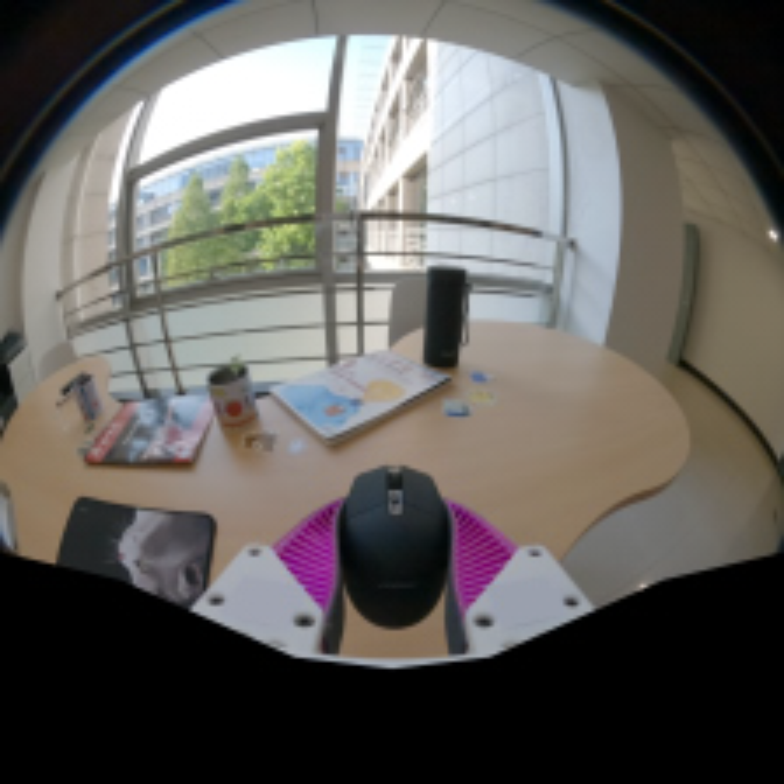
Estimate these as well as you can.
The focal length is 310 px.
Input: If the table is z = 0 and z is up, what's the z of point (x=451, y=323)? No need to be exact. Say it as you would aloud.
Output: ten centimetres
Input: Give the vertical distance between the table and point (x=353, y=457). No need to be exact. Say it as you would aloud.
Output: zero centimetres
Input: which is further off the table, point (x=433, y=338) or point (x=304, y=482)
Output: point (x=433, y=338)
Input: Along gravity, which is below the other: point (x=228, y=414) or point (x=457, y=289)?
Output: point (x=228, y=414)
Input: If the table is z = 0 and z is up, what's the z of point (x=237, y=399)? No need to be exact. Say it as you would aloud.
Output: five centimetres
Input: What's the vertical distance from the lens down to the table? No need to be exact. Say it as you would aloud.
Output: twenty-eight centimetres
